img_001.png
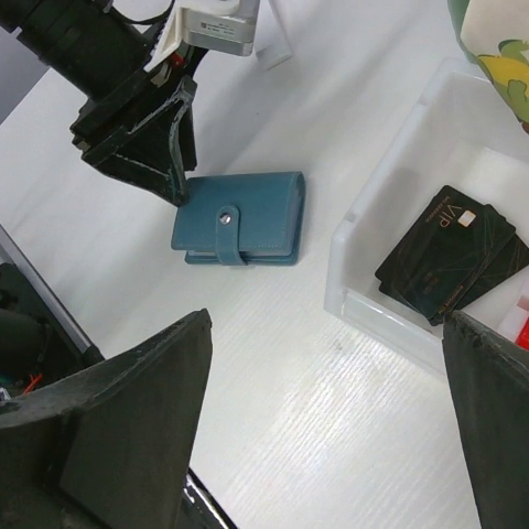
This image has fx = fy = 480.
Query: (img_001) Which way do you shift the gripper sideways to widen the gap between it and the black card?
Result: left
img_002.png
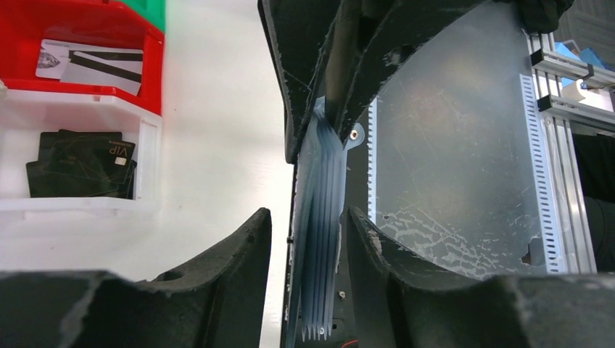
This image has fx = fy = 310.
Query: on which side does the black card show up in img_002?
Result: left
